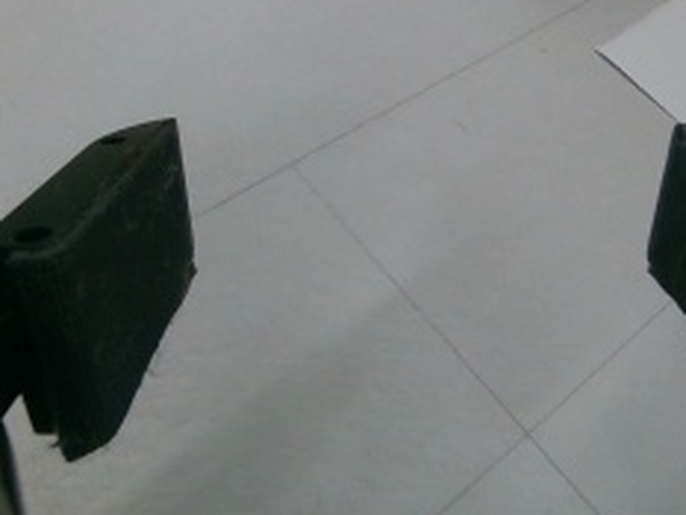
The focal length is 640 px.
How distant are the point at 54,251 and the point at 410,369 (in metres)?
0.098

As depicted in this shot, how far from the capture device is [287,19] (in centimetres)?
20.7

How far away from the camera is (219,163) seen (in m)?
0.178

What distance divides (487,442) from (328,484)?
3.6cm

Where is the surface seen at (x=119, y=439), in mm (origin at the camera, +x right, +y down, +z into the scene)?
(-47, 39, 141)

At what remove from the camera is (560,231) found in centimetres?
17.1

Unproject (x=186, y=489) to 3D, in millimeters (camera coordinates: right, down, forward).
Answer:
(-32, 48, 137)

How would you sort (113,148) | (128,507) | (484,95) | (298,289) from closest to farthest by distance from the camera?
(113,148) < (128,507) < (298,289) < (484,95)

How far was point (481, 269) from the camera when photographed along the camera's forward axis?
0.165 m

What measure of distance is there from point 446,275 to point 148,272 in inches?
3.61

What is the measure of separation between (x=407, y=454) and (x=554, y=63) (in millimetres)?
134

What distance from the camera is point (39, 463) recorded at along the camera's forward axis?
0.456 ft

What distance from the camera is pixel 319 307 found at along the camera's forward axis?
0.158 meters

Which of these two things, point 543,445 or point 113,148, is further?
point 543,445

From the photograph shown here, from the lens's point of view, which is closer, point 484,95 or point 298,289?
point 298,289

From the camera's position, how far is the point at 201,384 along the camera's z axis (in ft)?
0.486

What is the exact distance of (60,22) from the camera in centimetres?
20.2

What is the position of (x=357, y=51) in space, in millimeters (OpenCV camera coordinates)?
(5, -66, 201)

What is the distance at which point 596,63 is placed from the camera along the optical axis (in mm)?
203

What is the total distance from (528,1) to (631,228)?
0.094m

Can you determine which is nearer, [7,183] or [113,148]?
[113,148]

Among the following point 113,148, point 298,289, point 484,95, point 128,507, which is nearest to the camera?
point 113,148
